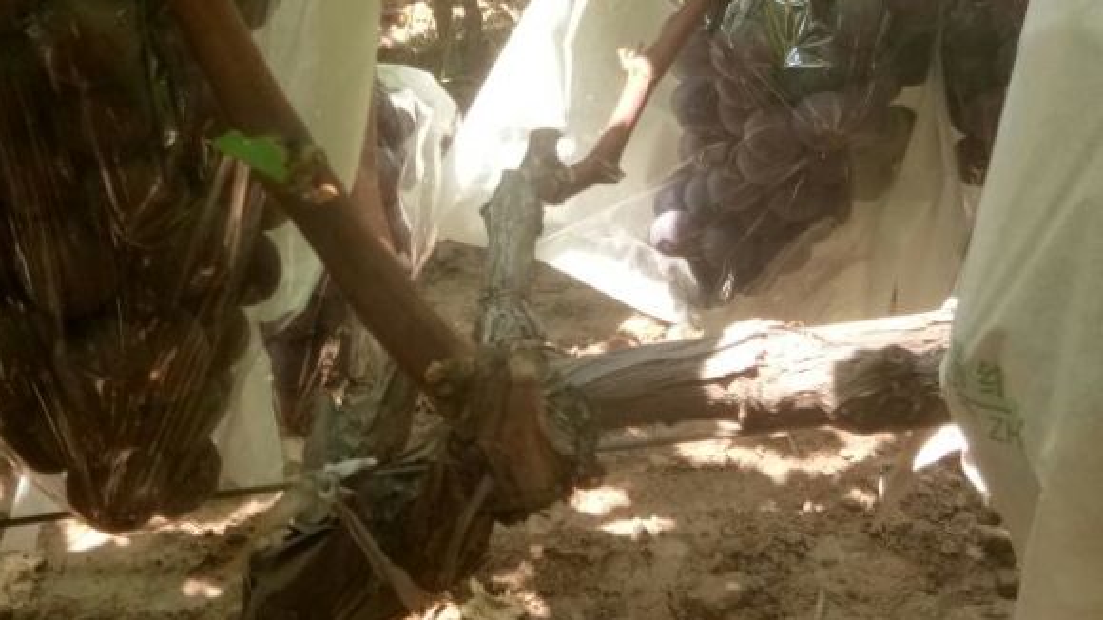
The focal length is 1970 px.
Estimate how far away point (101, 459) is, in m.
0.488
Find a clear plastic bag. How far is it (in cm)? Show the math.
Location: (733, 105)
Edges: (529, 4), (955, 223)
Size in pixels = sqrt((955 - 529)^2 + (223 - 4)^2) = 479 px
True size: about 19.2 cm
Depth = focal length * true size / size in pixels = 1970 * 19.2 / 479 = 79.0 cm
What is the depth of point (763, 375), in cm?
55.2
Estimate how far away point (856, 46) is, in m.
0.734
